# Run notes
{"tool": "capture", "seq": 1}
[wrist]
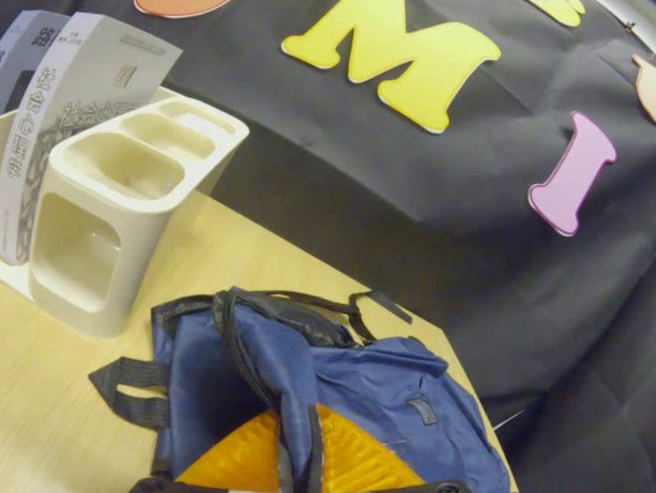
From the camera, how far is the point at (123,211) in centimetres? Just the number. 17.4
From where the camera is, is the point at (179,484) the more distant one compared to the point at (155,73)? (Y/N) N
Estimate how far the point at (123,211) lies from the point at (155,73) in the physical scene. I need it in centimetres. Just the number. 22.6
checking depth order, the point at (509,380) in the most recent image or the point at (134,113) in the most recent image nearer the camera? point at (134,113) in the most recent image
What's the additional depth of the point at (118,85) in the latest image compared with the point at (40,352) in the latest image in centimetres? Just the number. 5.4
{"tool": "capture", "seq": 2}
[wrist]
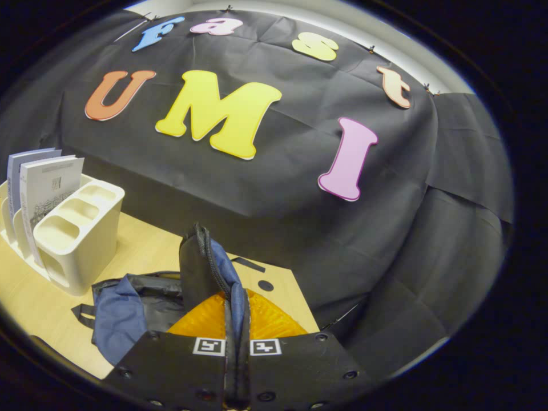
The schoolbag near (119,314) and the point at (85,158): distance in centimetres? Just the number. 68.5
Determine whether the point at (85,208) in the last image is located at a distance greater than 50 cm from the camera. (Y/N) N
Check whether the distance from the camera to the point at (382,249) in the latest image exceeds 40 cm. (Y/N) Y
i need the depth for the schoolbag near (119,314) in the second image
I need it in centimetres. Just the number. 19.0
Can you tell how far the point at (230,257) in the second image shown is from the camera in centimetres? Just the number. 62.1
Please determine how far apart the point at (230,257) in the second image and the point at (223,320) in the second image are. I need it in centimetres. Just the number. 56.8
